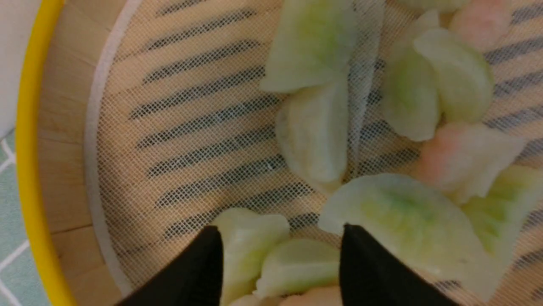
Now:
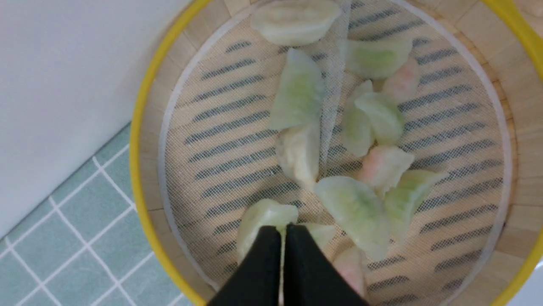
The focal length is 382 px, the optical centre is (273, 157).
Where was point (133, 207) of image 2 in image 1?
hidden
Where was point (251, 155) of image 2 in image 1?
[236, 138]
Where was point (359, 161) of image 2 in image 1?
[413, 150]
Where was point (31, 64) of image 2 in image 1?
out of view
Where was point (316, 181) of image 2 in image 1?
[343, 181]
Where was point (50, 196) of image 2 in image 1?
out of view
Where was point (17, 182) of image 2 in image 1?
out of view
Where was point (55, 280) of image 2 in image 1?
out of view
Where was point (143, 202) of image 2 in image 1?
[42, 221]
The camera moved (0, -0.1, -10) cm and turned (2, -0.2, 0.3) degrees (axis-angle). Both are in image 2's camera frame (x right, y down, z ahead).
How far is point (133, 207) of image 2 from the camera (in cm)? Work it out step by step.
Match in image 1: hidden, so can't triangulate
Estimated depth ≈ 30.2 cm
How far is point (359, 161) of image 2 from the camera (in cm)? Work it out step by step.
Match in image 1: (413, 150)
Lens distortion: small
Without the rotation = (413, 150) rotated by (-2, 0.2, -0.3) degrees = (415, 163)
Disparity in x = 415 - 359 = 56 px
Pixels from centre = 415 - 273 = 142 px
Depth = (focal length × move right - pixels from centre × move ahead) / disparity = (382 × 0 - 142 × (-10)) / 56 = (0 - (-1420)) / 56 = 1420 / 56 = 25.4 cm
